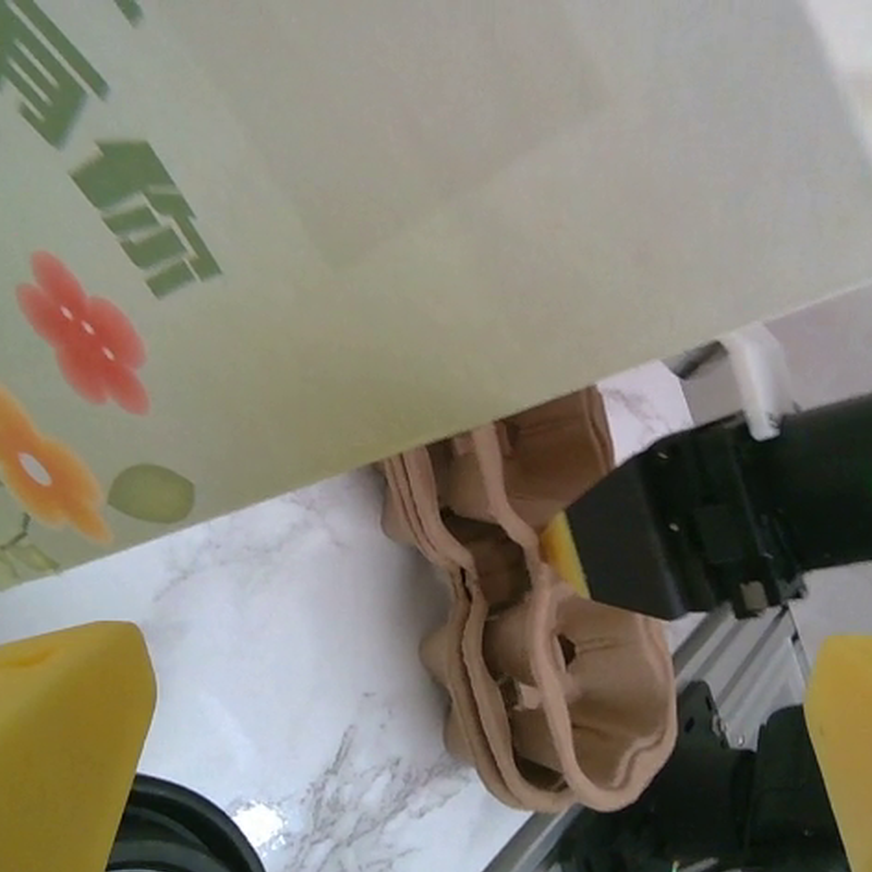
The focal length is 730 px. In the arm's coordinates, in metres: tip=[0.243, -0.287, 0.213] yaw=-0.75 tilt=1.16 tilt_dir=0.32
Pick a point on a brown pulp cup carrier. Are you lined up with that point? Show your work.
Brown pulp cup carrier: pixel (557, 678)
Where the gripper would land, going straight down: (1, 709)
Offset right in the image ≈ 0.169 m
Offset up in the image ≈ 0.018 m
Image right, in the arm's axes = (cos(yaw), sin(yaw)) = (cos(-0.75), sin(-0.75)) = (0.732, -0.682)
Image up, in the arm's axes = (-sin(yaw), cos(yaw)) = (0.682, 0.732)
Move = offset right × image right + offset up × image up = 0.169 × (0.732, -0.682) + 0.018 × (0.682, 0.732) = (0.136, -0.102) m
New position = tip + move = (0.243, -0.287) + (0.136, -0.102) = (0.379, -0.389) m
Distance to move = √(0.136² + (-0.102)²) = 0.170 m
Lined up (within 0.02 m)? 0.170 ≥ 0.02, so no
